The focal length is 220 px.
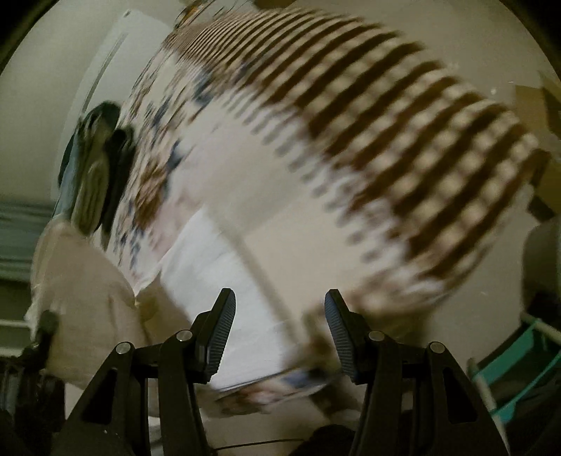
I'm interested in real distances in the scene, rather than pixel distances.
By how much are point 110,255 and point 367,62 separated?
2.638 feet

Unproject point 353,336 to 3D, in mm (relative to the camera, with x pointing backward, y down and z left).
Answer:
(-73, 37, -28)

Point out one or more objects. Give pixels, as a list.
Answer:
- white pant leg (224, 281)

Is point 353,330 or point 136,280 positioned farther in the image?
point 136,280

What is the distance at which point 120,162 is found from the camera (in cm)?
52.6

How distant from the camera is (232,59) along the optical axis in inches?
10.85

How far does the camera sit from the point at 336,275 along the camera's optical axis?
0.159 m

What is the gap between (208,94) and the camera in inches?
11.77

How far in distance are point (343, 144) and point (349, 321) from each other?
0.140m

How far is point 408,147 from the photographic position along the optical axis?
12.9 centimetres

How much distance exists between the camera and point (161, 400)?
3.9 cm

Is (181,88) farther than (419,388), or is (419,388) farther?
(181,88)

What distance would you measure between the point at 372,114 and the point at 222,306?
177 mm

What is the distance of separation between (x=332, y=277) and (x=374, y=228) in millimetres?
49

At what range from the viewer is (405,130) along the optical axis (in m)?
0.130

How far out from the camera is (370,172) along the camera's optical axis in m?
0.148

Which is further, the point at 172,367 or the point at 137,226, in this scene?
the point at 137,226

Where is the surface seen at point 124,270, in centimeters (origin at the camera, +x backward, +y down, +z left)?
(-46.3, 8.4, 41.2)
